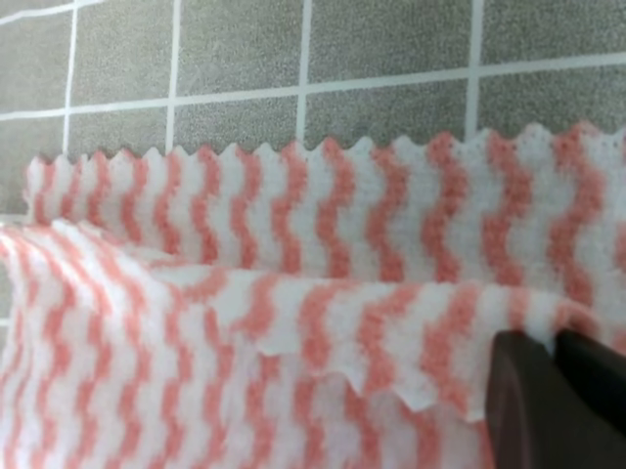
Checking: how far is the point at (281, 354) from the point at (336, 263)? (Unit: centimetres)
Close to 2.8 centimetres.
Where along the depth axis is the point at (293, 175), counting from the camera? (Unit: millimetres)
About 168 millimetres from the camera.
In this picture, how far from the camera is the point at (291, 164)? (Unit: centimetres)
Approximately 16.9 centimetres.
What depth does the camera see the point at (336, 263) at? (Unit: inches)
Somewhere near 6.2 inches.
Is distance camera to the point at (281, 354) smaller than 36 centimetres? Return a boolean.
True
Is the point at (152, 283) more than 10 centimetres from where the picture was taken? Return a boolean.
True
